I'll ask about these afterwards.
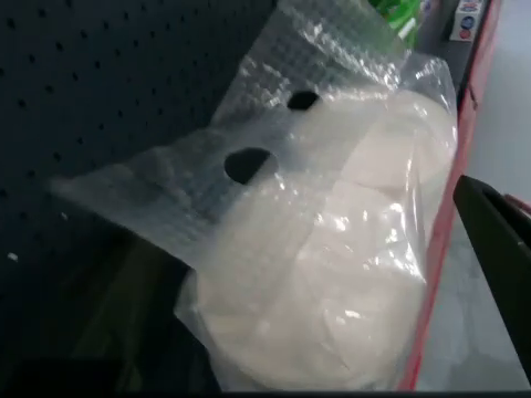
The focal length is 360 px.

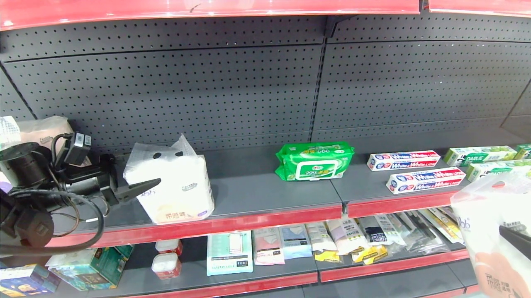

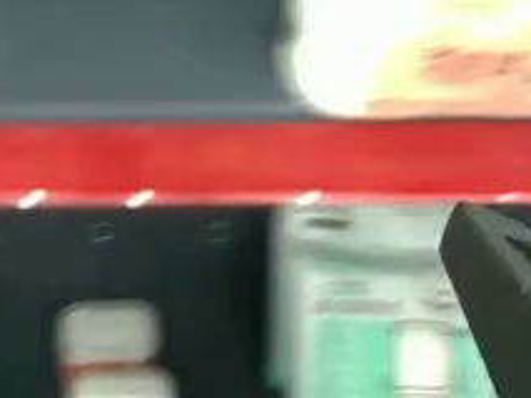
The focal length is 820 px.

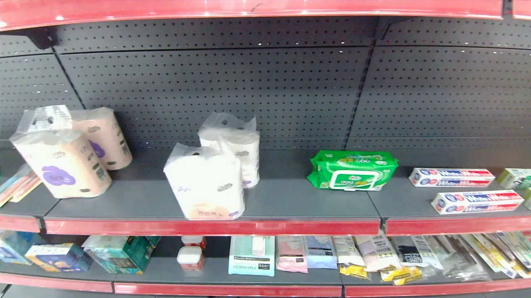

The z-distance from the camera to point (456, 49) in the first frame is 0.579 meters.
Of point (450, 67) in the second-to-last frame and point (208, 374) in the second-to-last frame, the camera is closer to point (450, 67) in the second-to-last frame.
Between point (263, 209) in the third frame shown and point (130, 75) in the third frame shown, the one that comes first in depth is point (130, 75) in the third frame shown.
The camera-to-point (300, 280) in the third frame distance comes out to 0.718 meters.
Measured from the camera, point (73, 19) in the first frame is 0.253 meters away.
